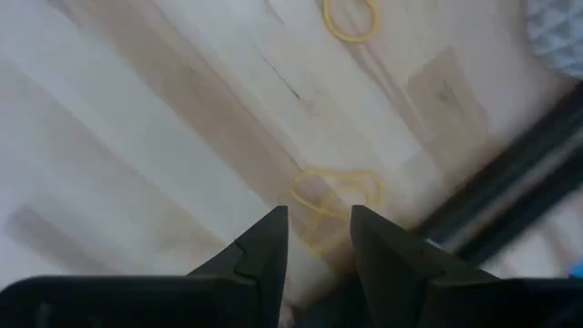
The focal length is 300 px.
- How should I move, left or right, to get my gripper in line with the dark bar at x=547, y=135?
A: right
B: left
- A
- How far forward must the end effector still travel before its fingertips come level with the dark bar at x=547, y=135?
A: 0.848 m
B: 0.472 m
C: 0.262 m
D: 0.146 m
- D
